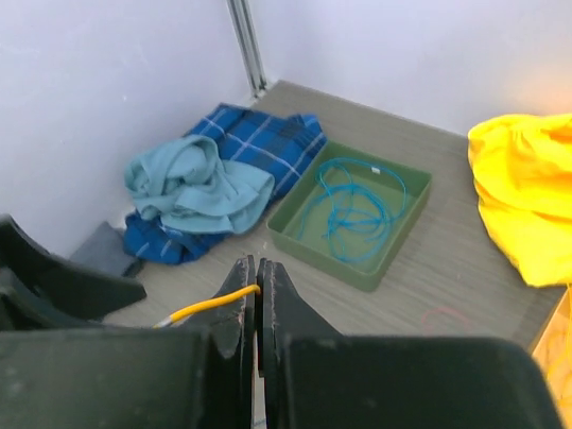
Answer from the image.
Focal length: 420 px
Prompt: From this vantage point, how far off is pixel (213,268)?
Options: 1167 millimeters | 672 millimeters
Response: 672 millimeters

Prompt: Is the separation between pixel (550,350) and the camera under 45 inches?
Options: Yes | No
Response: Yes

